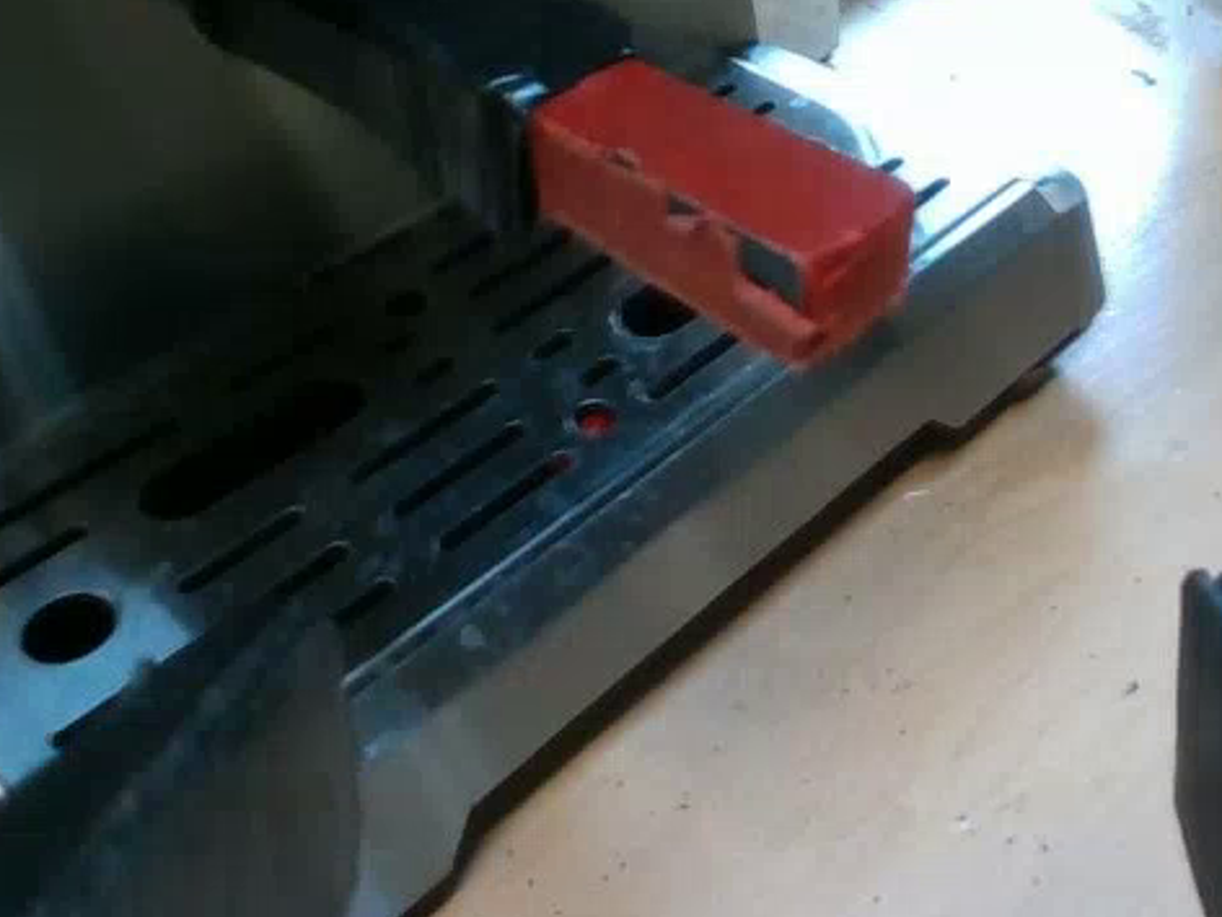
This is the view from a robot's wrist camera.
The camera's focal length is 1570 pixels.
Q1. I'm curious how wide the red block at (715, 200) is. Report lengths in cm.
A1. Roughly 2.4cm.

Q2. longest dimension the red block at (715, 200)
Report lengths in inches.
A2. I make the red block at (715, 200) about 2.0in.

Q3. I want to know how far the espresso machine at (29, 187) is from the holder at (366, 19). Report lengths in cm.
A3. Just about 15.8cm.

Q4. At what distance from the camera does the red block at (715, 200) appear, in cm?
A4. The camera is 17.6cm from the red block at (715, 200).

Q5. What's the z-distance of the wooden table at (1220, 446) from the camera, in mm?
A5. Approximately 418mm.

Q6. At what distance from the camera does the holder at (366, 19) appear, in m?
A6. It's roughly 0.206m from the lens.

